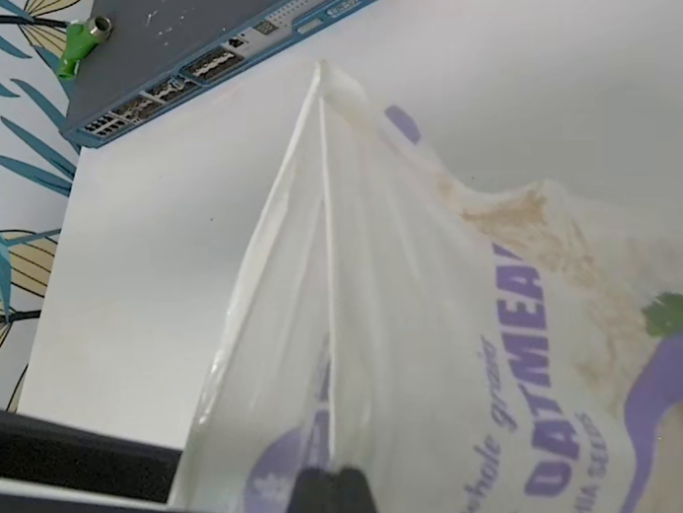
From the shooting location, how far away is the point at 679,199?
281 millimetres

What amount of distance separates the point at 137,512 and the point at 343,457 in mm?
35

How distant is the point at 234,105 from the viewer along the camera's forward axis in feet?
1.82

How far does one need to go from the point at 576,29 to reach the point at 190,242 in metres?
0.35

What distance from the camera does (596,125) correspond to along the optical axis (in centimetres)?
31.4

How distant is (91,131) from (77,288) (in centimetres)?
15.4

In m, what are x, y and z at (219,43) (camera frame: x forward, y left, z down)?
(0.523, 0.101, -0.163)

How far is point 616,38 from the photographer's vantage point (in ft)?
1.03

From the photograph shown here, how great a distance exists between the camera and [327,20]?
0.48m

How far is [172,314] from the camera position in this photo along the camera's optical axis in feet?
1.82

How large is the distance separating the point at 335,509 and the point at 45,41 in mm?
901

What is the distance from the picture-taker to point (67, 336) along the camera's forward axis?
0.69 m

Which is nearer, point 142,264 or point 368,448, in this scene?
point 368,448

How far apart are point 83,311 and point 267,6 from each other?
1.181 feet

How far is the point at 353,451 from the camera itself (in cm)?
10.6

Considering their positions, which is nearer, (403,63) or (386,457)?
(386,457)

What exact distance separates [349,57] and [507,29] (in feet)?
0.43

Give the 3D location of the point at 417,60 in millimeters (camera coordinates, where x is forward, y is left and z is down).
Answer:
(408, -48, -116)

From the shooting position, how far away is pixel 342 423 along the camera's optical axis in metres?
0.11

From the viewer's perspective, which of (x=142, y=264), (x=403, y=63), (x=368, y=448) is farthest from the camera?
(x=142, y=264)

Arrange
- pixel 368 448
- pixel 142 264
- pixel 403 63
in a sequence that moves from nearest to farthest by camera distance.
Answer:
pixel 368 448 < pixel 403 63 < pixel 142 264

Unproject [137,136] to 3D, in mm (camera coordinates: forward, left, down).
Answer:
(681, 214, -119)
